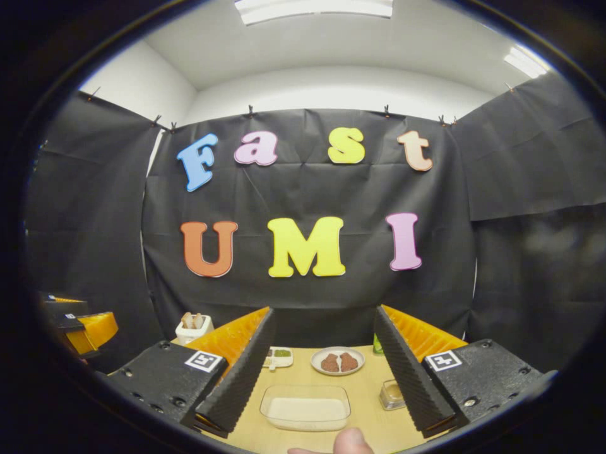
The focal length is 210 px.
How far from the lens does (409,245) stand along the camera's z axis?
0.85 m

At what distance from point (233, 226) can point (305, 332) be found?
660mm

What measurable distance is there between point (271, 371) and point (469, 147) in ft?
5.39

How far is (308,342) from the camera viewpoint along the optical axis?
81.2 centimetres

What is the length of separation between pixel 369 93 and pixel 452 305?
1880 mm

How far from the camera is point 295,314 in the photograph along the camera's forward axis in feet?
2.76

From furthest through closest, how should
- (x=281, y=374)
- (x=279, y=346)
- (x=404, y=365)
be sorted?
(x=279, y=346)
(x=281, y=374)
(x=404, y=365)

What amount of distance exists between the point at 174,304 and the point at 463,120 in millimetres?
2166

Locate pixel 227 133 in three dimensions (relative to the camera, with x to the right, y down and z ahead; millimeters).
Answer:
(-450, -614, 1001)

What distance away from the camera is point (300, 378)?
50.4cm

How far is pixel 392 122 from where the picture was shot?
1.02 metres

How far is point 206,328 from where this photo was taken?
0.61m

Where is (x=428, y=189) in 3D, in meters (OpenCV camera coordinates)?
(0.655, -0.230, 0.897)

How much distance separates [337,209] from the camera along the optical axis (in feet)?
3.08

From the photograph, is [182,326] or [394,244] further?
[394,244]

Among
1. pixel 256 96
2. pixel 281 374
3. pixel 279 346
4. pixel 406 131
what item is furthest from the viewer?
pixel 256 96

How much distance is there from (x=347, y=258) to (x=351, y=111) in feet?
3.22

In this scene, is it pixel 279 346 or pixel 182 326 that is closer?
pixel 182 326

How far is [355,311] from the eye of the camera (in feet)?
2.70

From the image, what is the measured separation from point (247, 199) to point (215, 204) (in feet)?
0.55

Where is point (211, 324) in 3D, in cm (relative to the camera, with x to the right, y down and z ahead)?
(-39.5, 45.5, 69.1)

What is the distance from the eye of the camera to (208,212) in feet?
3.06

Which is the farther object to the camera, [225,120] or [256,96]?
[256,96]
